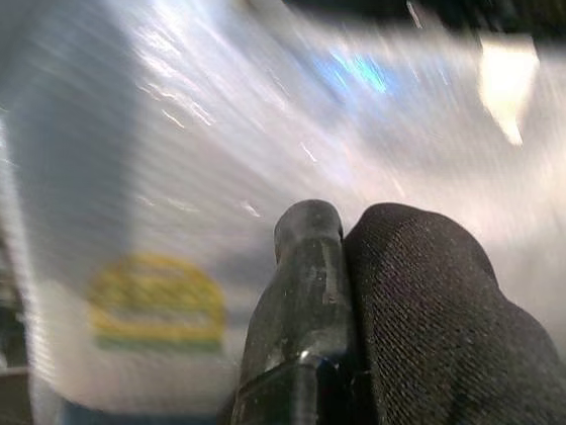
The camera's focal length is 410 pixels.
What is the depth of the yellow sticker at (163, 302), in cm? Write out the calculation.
Real size ≈ 7.6 cm
Edges: (89, 300), (222, 304)
Size in the image = √((222 − 89)² + (304 − 300)²) = 133 px
Depth = focal length × real size / size in the image = 410 × 7.6 / 133 = 23.4 cm
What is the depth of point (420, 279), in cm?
6.5
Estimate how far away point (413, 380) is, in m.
0.056
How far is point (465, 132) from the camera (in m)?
0.239
